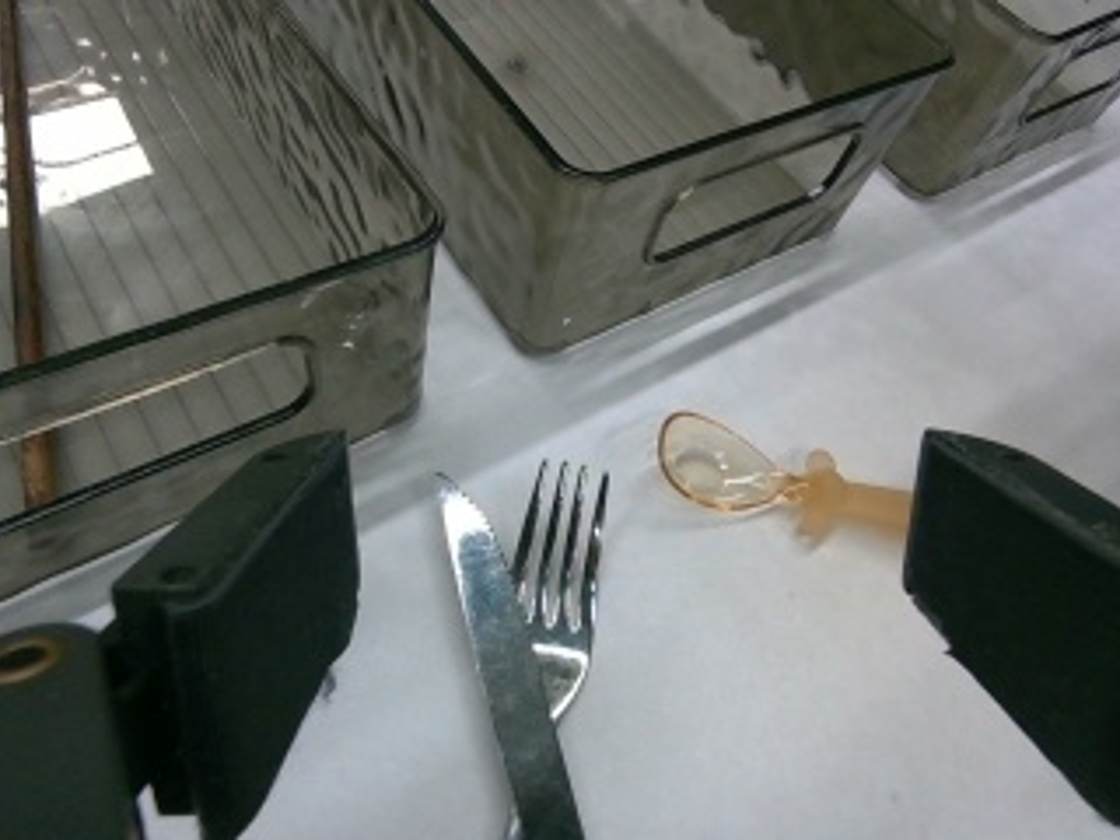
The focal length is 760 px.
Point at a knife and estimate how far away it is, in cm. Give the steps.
Position in the image: (484, 579)
Edges: (476, 666), (530, 651)
Size in the image = √((530 − 476)² + (666 − 651)²) = 56 px
Physical size ≈ 1.4 cm
Distance from the camera = focal length × physical size ÷ size in the image = 760 × 1.4 ÷ 56 = 19.0 cm
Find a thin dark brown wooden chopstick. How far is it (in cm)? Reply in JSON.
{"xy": [26, 253], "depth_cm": 21.8}
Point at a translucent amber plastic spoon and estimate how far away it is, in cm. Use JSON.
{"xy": [719, 470], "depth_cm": 23.4}
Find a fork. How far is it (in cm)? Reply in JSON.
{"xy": [561, 579], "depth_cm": 20.6}
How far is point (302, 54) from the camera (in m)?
0.19
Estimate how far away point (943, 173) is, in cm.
31.1
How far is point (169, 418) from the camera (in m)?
0.21
